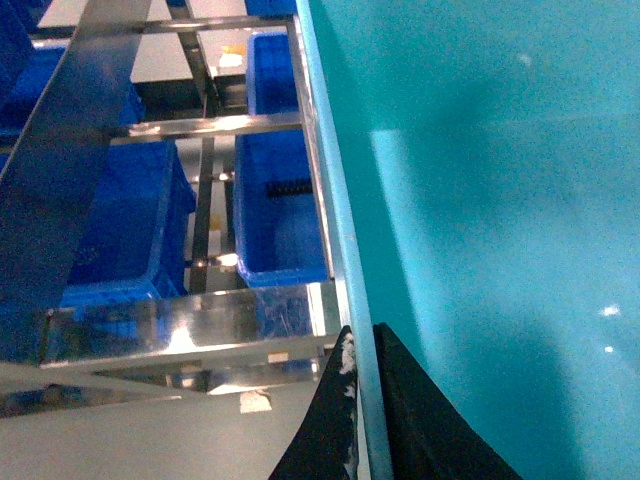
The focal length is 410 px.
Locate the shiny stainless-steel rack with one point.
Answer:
[191,331]

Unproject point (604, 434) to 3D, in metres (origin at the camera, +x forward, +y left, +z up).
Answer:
(0.171, -0.118, -0.079)

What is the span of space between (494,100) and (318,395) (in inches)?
8.00

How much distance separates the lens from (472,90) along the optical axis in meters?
0.21

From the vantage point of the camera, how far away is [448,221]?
0.674 ft

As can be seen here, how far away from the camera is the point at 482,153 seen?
0.22 m

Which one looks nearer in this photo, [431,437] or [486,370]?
[431,437]

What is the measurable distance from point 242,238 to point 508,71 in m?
0.45

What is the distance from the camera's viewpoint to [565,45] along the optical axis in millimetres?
200

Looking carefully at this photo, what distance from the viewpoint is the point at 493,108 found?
222 millimetres

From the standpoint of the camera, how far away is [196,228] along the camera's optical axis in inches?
32.45

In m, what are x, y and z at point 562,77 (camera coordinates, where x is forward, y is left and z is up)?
(0.215, -0.125, 0.092)

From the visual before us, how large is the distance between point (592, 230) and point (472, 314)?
82mm

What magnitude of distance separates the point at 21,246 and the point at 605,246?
1.089ft

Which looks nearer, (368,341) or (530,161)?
(368,341)

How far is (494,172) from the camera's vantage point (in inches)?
8.51

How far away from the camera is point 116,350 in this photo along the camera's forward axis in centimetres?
24.3

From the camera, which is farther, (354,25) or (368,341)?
(354,25)
